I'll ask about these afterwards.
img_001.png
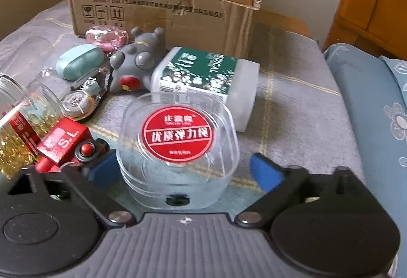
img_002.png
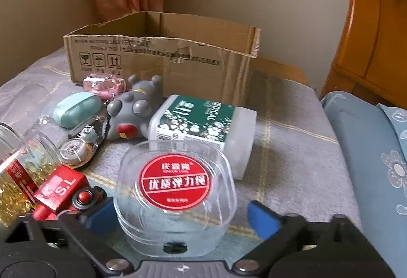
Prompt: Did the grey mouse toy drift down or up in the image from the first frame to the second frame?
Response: Down.

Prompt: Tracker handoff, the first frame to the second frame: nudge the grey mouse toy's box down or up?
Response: Down.

